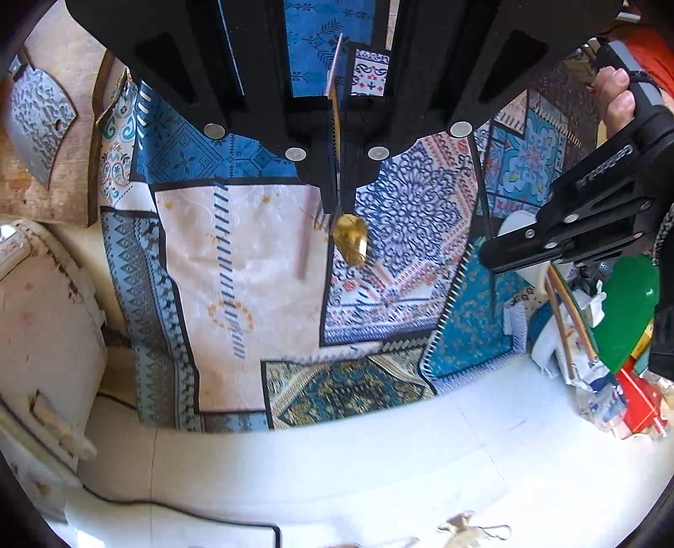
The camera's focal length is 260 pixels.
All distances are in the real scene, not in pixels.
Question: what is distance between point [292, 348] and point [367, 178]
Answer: About 251 mm.

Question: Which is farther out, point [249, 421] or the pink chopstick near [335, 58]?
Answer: The more distant is point [249, 421].

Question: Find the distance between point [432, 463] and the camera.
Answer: The camera is 252 mm from point [432, 463].

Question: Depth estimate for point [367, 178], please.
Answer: I'd estimate 92 mm.

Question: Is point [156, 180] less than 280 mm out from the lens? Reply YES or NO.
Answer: YES

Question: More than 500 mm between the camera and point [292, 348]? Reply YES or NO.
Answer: NO

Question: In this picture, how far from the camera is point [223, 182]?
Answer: 196 mm, roughly.

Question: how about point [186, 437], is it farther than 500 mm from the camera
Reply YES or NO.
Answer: NO

